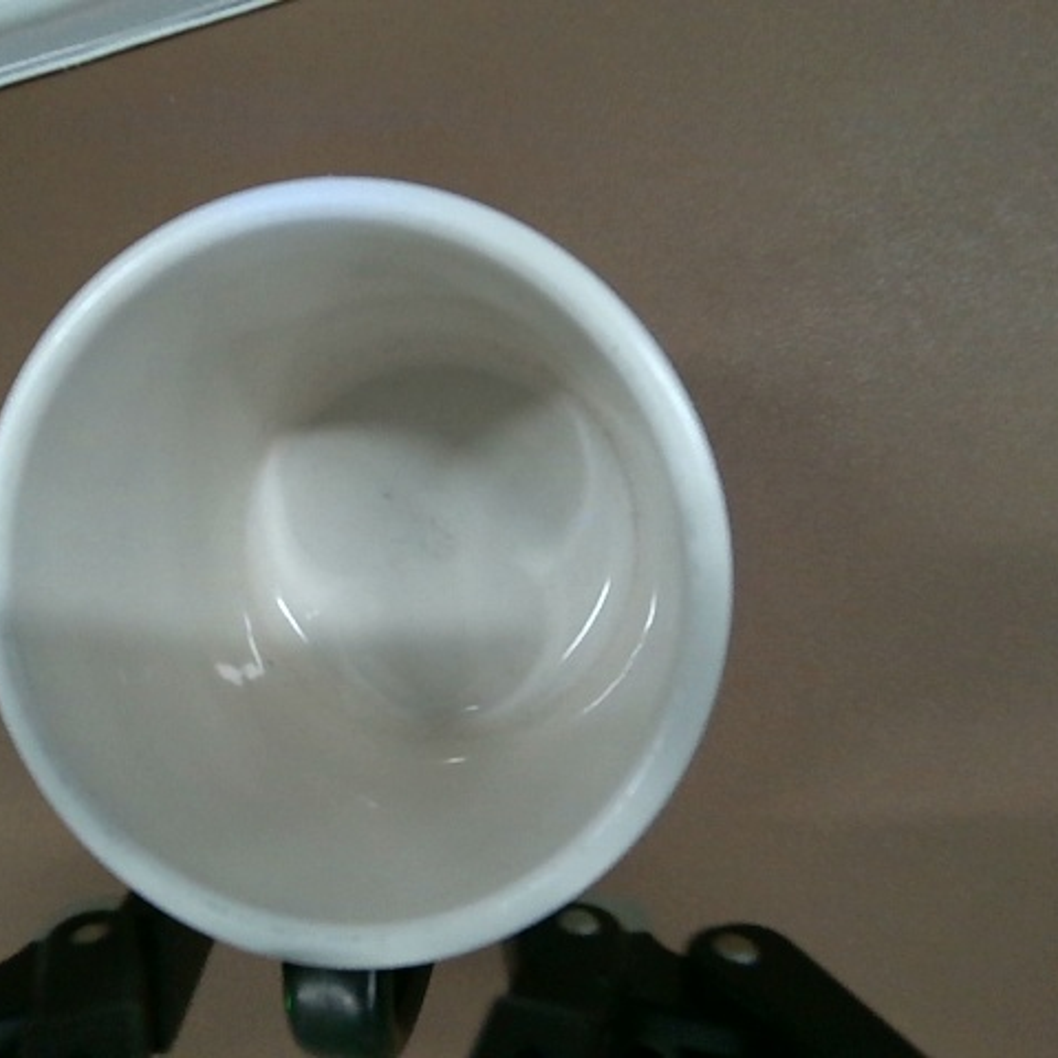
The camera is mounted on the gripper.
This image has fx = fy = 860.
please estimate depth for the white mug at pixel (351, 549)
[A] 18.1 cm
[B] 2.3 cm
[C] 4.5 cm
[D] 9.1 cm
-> A
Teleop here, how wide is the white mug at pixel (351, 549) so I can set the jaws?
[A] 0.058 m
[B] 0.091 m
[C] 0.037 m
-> B
